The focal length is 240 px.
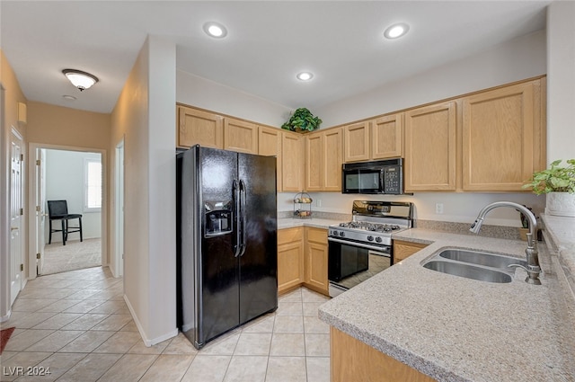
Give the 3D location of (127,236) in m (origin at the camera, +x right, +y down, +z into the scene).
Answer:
(-1.85, 0.53, 2.81)

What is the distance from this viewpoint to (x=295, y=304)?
109 inches

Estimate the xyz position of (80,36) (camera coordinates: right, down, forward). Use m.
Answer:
(-1.74, -1.30, 2.04)

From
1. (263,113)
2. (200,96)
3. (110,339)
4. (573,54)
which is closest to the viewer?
(573,54)

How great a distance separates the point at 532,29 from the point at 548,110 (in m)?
0.82

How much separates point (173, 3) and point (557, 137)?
9.29ft

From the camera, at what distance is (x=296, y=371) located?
1.76m

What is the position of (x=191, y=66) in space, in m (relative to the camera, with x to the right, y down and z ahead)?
(-1.01, -1.32, 2.57)

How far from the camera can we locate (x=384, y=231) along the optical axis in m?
2.51

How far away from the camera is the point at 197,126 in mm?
2562

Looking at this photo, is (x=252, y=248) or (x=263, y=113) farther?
(x=263, y=113)

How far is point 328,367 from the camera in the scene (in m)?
1.80

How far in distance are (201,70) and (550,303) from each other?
312 cm

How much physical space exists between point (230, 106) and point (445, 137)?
243cm

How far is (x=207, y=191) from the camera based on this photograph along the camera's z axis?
6.57ft

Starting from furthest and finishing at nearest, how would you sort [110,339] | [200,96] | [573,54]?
[200,96] > [110,339] > [573,54]

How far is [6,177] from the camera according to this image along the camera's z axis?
2.38 m

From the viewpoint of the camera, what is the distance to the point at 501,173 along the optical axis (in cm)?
204

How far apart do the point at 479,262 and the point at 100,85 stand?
14.1 ft

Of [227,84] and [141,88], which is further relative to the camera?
[227,84]

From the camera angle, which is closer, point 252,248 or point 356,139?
point 252,248

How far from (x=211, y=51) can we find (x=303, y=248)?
7.89 ft

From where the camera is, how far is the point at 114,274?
3723 millimetres
